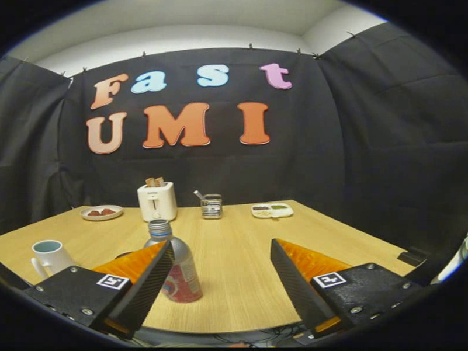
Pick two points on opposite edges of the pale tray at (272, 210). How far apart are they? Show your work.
True size: about 18.8 cm
Edges: (250, 210), (293, 210)
Apparent size = 293 - 250 = 43 px
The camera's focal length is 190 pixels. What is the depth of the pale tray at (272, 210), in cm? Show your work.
Depth = focal length * true size / apparent size = 190 * 18.8 / 43 = 83.1 cm
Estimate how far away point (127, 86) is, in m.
1.033
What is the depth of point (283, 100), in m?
1.009
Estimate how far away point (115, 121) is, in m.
1.036
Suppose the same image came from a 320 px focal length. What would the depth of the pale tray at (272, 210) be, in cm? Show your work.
Depth = focal length * true size / apparent size = 320 * 18.8 / 43 = 139.9 cm
